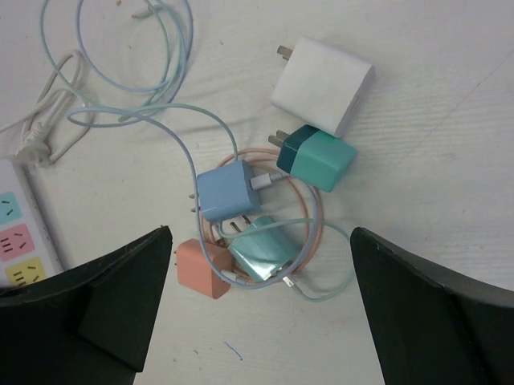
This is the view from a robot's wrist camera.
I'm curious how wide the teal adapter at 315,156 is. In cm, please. 3.7 cm
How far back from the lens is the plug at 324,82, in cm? 21.5 cm
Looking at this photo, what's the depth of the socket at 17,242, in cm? 36.6 cm
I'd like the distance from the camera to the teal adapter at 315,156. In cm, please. 21.5 cm
